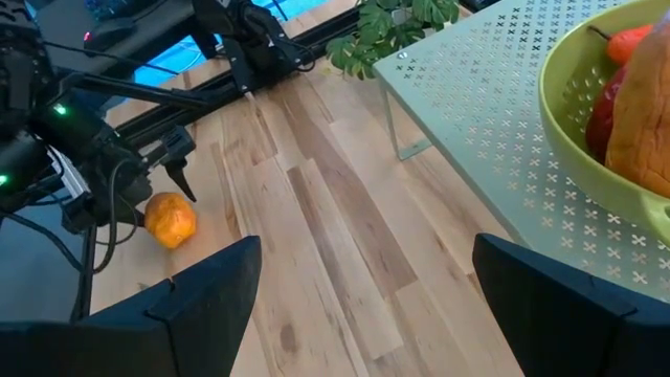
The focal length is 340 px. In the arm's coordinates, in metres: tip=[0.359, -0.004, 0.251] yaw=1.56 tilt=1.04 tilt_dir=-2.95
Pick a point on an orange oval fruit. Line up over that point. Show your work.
Orange oval fruit: at (171, 216)
Where the gripper would land: (444, 373)
Offset right in the image ≈ -0.312 m
Offset up in the image ≈ 0.186 m
Image right, in the arm's axes = (cos(yaw), sin(yaw)) = (cos(1.56), sin(1.56)) = (0.011, 1.000)
Image up, in the arm's axes = (-sin(yaw), cos(yaw)) = (-1.000, 0.011)
Move = offset right × image right + offset up × image up = -0.312 × (0.011, 1.000) + 0.186 × (-1.000, 0.011) = (-0.189, -0.310) m
Target = tip + move = (0.359, -0.004) + (-0.189, -0.310) = (0.170, -0.314) m
Length of the move = √((-0.189)² + (-0.310)²) = 0.363 m
Lined up before the move (within 0.02 m)? 0.363 ≥ 0.02, so no
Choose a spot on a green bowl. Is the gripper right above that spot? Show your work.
Green bowl: at (578, 68)
Where the gripper would land: (444, 373)
Offset right in the image ≈ 0.121 m
Offset up in the image ≈ 0.132 m
Image right, in the arm's axes = (cos(yaw), sin(yaw)) = (cos(1.56), sin(1.56)) = (0.011, 1.000)
Image up, in the arm's axes = (-sin(yaw), cos(yaw)) = (-1.000, 0.011)
Move = offset right × image right + offset up × image up = 0.121 × (0.011, 1.000) + 0.132 × (-1.000, 0.011) = (-0.131, 0.122) m
Target = tip + move = (0.359, -0.004) + (-0.131, 0.122) = (0.228, 0.118) m
Length of the move = √((-0.131)² + 0.122²) = 0.179 m
Lined up (within 0.02 m)? 0.179 ≥ 0.02, so no
